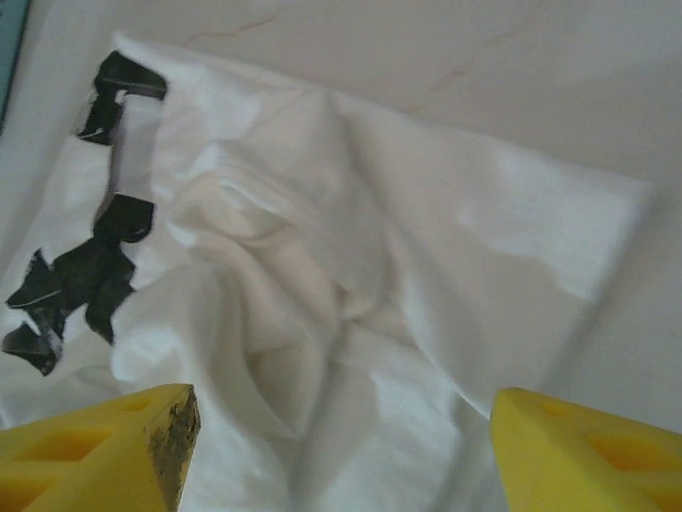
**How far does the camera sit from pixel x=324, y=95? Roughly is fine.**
The camera is 7 inches from pixel x=324, y=95.

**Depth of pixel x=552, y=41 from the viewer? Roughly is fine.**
Depth: 6 inches.

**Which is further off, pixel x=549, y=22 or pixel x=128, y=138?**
That would be pixel x=128, y=138.

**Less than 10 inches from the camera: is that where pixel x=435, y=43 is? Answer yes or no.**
Yes

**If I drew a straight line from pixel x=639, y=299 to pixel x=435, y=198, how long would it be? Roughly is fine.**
It's about 3 inches.

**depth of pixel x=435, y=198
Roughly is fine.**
That's 7 inches.

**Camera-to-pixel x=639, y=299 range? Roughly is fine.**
I'd estimate 5 inches.

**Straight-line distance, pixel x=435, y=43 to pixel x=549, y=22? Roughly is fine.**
I get 2 inches.

